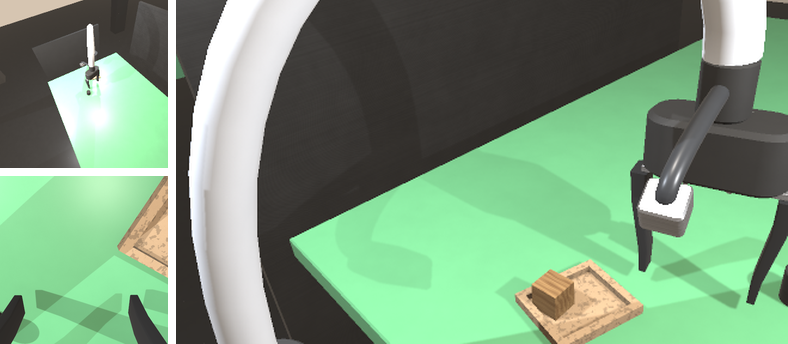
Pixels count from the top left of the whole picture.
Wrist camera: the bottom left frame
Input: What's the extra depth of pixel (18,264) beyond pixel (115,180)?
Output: 2.8 centimetres.
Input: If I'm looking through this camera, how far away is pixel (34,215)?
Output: 15.1 centimetres.
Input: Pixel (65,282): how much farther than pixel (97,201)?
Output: 2.9 centimetres.
